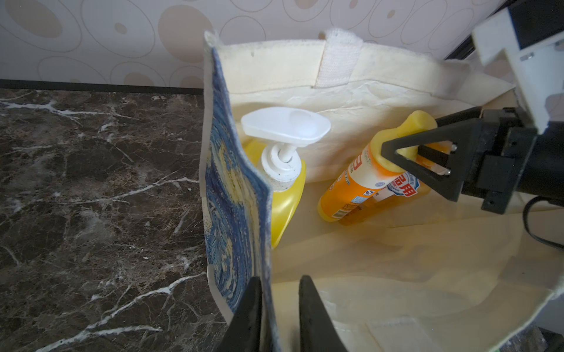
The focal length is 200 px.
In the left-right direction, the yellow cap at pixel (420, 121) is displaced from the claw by 14.1 cm to the right.
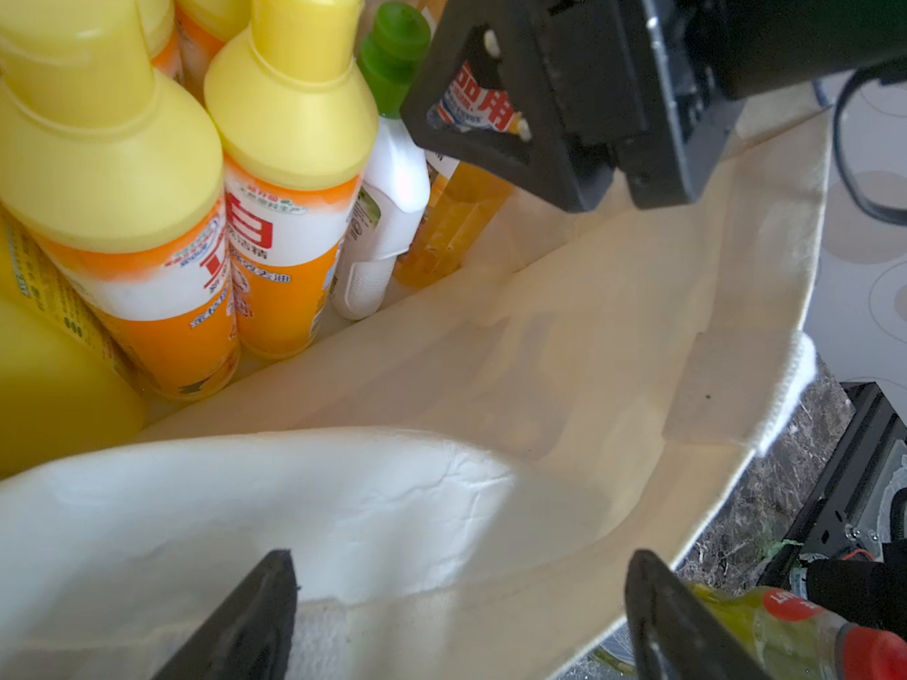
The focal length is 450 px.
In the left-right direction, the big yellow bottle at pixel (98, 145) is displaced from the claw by 8.2 cm to the left.
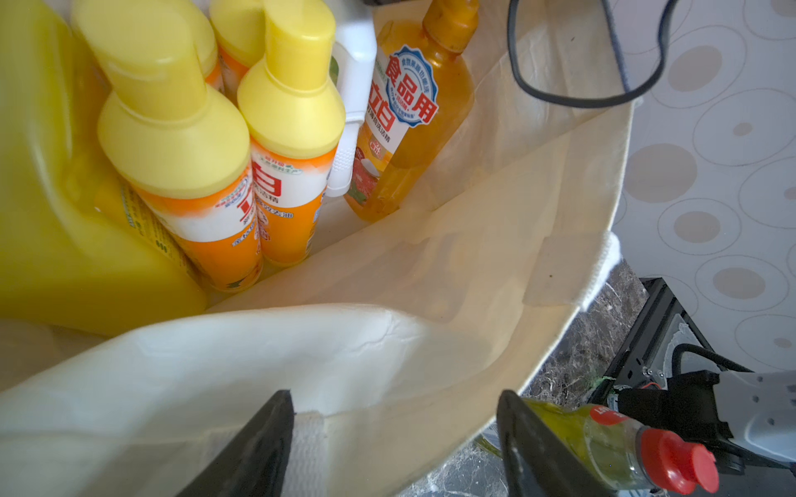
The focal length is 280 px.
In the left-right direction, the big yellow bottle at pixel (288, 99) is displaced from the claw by 4.8 cm to the left.
